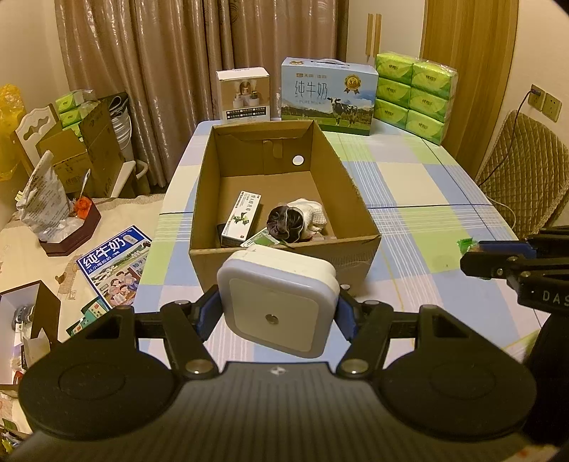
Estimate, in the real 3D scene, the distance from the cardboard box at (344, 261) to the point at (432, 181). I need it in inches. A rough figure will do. The distance is about 18 in.
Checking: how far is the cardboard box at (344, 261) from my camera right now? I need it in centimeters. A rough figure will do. I'd estimate 30 cm.
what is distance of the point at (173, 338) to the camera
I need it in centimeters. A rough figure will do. The depth is 7 cm.
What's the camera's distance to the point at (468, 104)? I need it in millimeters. That's 774 mm.
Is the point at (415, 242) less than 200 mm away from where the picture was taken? No
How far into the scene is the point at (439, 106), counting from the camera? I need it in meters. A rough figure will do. Around 0.64 m.
